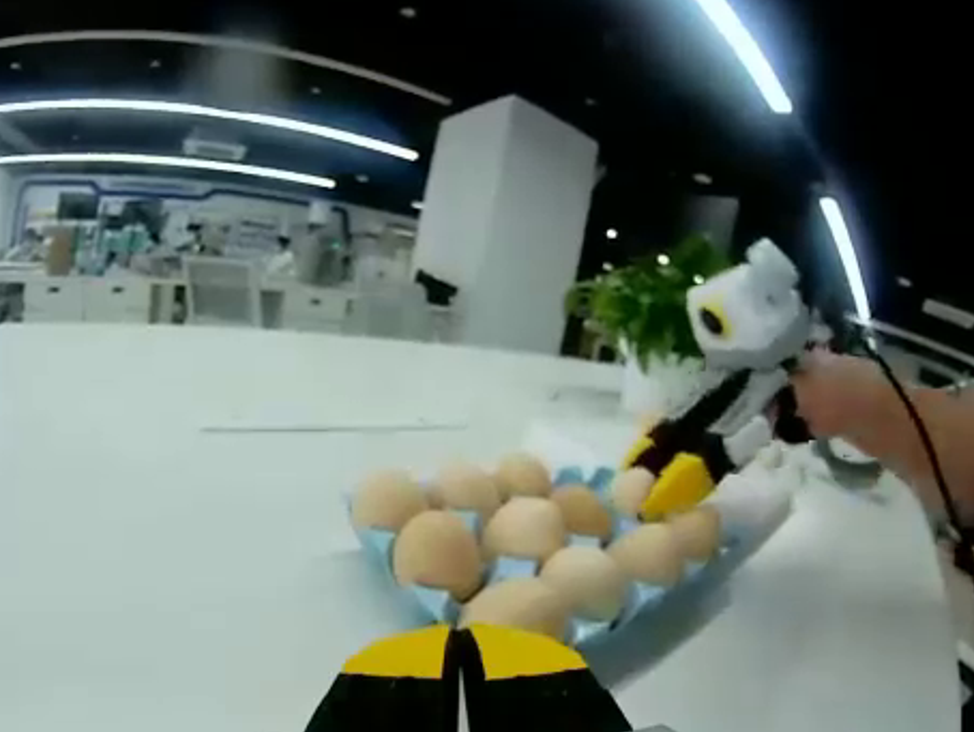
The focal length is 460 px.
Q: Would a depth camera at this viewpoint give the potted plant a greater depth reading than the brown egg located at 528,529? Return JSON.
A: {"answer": "yes"}
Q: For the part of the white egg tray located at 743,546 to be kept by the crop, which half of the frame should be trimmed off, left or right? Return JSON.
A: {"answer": "left"}
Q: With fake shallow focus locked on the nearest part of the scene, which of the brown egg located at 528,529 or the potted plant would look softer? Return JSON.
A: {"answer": "the potted plant"}
